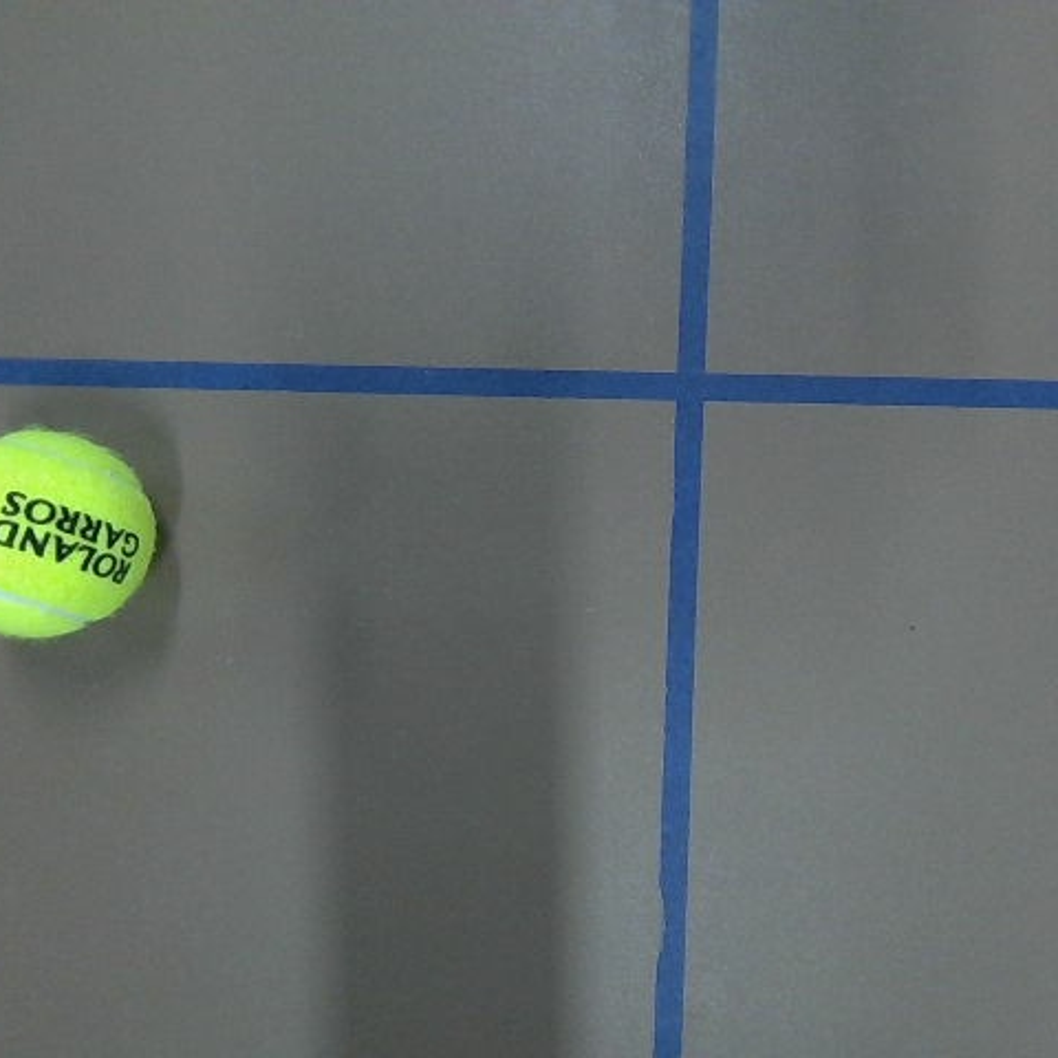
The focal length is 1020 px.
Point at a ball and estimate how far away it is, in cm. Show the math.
Pixel: (45, 519)
Opposite edges: (45, 430), (45, 638)
Span in pixels = 638 - 430 = 208 px
Real span ≈ 6.8 cm
Depth = focal length · real span / span in pixels = 1020 · 6.8 / 208 = 33.3 cm
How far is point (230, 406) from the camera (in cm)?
37.6
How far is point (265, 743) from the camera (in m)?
0.38
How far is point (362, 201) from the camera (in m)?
0.37
